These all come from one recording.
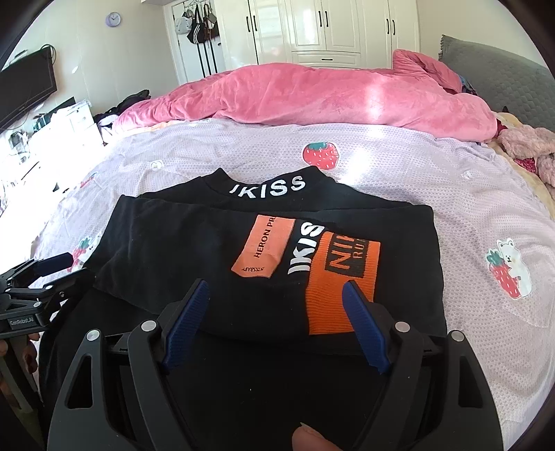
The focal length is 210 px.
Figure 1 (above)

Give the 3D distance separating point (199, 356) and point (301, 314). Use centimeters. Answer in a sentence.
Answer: As the crow flies, point (199, 356) to point (301, 314) is 8.3 centimeters.
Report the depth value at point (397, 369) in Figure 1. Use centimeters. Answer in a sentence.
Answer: From the lens, point (397, 369) in Figure 1 is about 4.6 centimeters away.
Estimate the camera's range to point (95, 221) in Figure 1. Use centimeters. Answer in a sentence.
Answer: The distance from the camera to point (95, 221) in Figure 1 comes out to 27.9 centimeters.
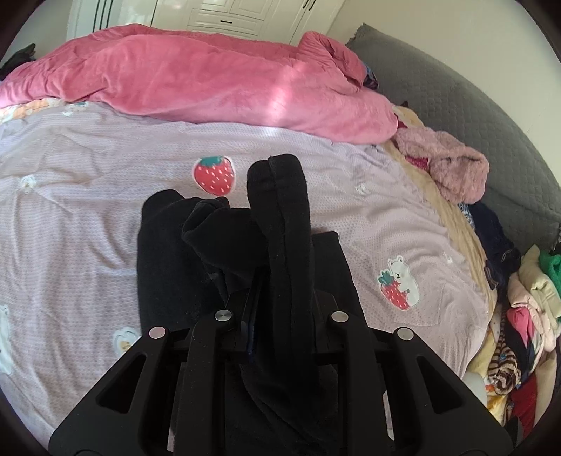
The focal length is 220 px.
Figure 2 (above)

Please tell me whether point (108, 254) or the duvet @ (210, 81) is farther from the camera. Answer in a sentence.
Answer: From the camera's viewpoint, the farther of point (108, 254) and the duvet @ (210, 81) is the duvet @ (210, 81).
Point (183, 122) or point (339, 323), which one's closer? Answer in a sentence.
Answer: From the camera's viewpoint, the closer of point (339, 323) and point (183, 122) is point (339, 323).
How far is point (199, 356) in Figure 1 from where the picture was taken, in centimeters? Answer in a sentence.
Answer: Measured from the camera, point (199, 356) in Figure 1 is 13.1 centimeters away.
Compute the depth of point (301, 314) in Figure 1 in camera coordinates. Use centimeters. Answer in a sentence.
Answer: The estimated depth of point (301, 314) in Figure 1 from the camera is 13.8 centimeters.
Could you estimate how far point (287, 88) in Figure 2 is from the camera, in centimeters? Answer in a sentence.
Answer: Point (287, 88) in Figure 2 is at a depth of 34.4 centimeters.
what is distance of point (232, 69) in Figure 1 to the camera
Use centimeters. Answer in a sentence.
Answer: Looking through the camera, point (232, 69) in Figure 1 is about 201.4 centimeters away.
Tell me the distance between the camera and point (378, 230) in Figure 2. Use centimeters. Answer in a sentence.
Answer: The distance from the camera to point (378, 230) in Figure 2 is 34.8 centimeters.
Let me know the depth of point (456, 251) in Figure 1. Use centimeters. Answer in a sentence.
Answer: Looking through the camera, point (456, 251) in Figure 1 is about 16.9 centimeters away.
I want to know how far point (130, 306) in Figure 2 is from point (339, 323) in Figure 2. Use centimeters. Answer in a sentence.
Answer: In the real scene, point (130, 306) in Figure 2 and point (339, 323) in Figure 2 are separated by 19.6 centimeters, point to point.
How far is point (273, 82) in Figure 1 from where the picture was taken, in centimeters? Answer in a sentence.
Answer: The camera depth at point (273, 82) in Figure 1 is 41.3 centimeters.
